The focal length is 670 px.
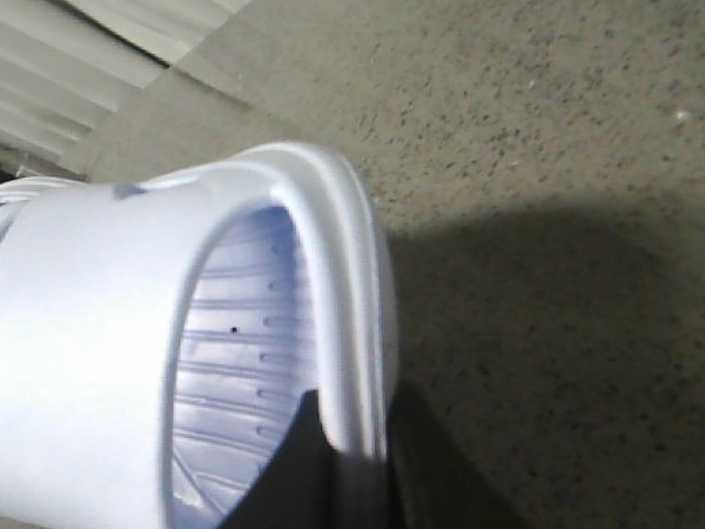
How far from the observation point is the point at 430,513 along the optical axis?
0.07m

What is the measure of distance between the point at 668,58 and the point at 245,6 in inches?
22.17

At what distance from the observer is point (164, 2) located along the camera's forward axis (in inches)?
29.30

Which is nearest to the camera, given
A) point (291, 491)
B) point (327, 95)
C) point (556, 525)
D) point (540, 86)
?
point (291, 491)

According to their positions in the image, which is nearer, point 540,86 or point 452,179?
point 540,86

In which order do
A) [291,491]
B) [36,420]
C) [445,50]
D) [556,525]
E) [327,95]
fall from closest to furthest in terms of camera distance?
1. [291,491]
2. [36,420]
3. [556,525]
4. [445,50]
5. [327,95]

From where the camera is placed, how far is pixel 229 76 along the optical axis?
2.110 feet

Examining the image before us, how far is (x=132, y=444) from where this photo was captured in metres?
0.12

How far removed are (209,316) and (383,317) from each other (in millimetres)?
68

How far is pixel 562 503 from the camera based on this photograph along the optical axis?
0.18 m

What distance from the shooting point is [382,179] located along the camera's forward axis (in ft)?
1.08

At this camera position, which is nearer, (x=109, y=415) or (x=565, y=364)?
(x=109, y=415)

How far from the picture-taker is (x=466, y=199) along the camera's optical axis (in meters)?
0.27

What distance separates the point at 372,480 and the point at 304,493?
1.2cm

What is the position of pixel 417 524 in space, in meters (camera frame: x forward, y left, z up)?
(0.074, -0.007, -0.028)

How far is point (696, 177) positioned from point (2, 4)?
0.95 meters

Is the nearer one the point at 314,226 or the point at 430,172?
the point at 314,226

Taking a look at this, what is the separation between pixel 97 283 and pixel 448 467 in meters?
0.08

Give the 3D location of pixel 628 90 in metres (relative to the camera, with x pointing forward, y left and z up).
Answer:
(0.224, -0.092, 0.058)

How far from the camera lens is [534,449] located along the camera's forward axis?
198mm

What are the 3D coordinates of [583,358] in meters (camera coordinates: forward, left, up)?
(0.197, -0.067, -0.028)

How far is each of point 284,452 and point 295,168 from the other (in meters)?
0.05

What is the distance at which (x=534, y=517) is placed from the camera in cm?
19.0
